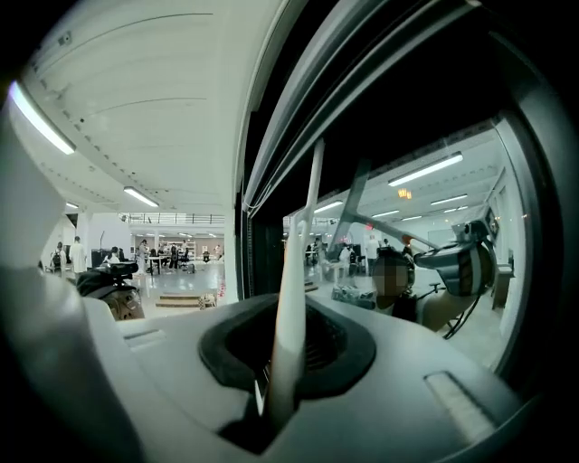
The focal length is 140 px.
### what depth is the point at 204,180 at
222.5cm or so.

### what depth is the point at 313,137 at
15.9cm or so.

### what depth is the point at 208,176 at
211.3cm or so.

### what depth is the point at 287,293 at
9.1cm or so.

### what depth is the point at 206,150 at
145.2cm or so.

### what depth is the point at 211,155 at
157.6cm or so.

